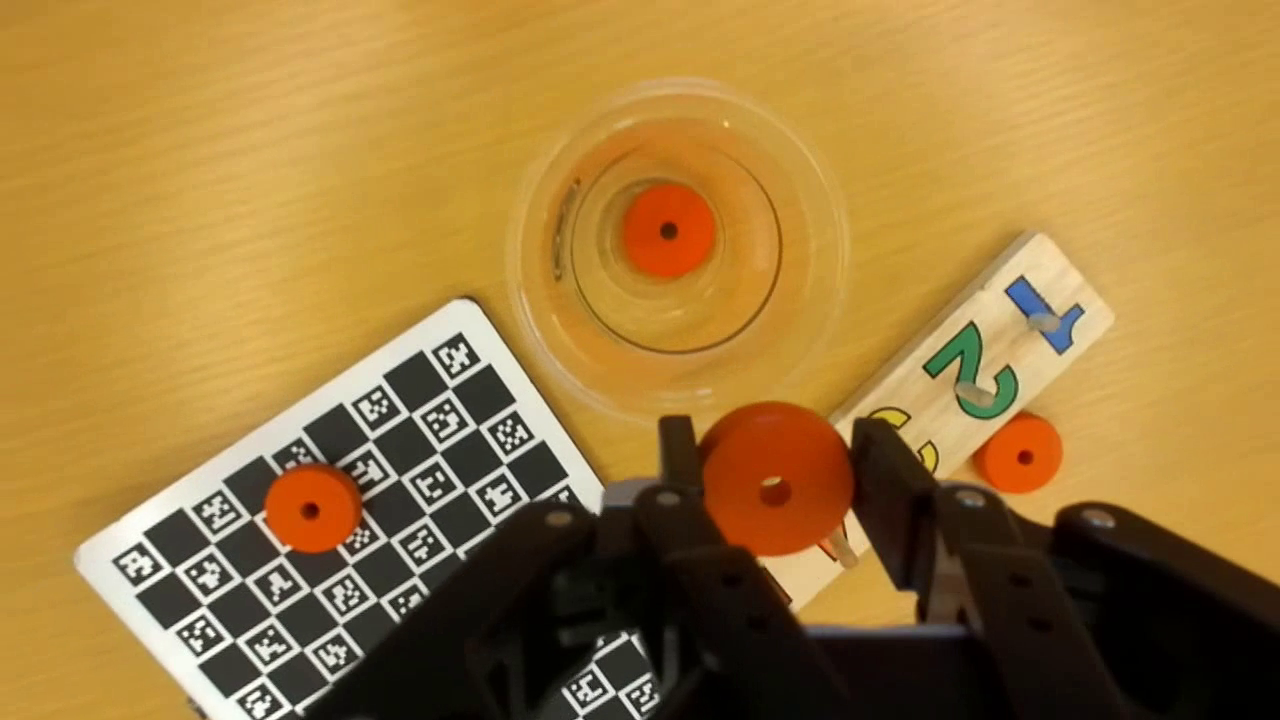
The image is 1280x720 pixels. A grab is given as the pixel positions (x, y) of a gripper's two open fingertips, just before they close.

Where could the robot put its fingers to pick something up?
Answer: [[261, 457], [374, 546]]

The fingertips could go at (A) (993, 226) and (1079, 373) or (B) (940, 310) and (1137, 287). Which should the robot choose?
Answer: A

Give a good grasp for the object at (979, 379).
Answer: [[969, 259], [1053, 387]]

